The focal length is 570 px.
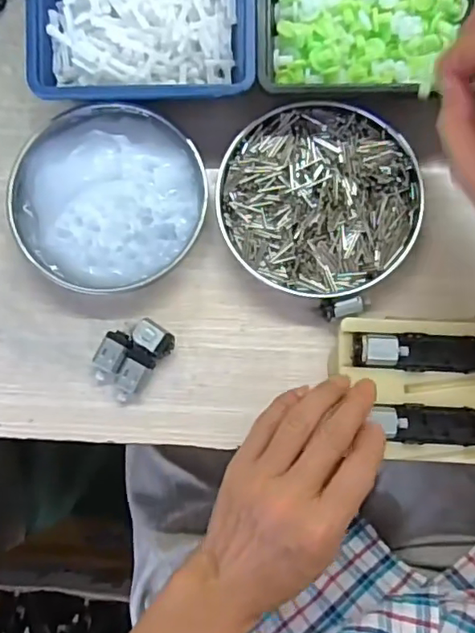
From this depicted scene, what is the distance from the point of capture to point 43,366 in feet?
1.286

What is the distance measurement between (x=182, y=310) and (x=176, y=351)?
0.029 metres

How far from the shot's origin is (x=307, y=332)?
39.0cm

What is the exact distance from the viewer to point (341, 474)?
31.3cm

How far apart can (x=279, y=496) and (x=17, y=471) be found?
0.735 meters

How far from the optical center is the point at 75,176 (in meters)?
0.387

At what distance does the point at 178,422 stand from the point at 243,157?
0.609 feet

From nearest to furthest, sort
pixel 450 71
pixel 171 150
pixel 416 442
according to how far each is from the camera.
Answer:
pixel 450 71 → pixel 416 442 → pixel 171 150

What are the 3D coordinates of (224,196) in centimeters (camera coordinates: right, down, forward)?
(-0.8, -8.1, 38.5)

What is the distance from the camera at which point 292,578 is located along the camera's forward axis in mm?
312

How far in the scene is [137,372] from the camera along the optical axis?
1.230 feet

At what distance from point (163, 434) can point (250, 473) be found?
0.085m

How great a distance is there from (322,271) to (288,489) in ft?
0.479

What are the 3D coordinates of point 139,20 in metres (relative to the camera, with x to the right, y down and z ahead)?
(-0.063, -0.190, 0.372)

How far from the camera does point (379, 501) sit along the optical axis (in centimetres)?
46.5

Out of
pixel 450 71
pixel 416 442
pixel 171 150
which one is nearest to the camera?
pixel 450 71

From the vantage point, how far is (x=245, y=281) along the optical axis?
1.316 feet

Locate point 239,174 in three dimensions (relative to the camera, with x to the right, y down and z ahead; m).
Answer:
(0.002, -0.096, 0.388)

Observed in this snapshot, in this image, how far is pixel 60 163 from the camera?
15.40 inches

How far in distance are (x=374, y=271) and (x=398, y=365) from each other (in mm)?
66

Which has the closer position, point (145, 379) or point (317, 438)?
point (317, 438)

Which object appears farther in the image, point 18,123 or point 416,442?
point 18,123

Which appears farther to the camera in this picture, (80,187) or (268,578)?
(80,187)
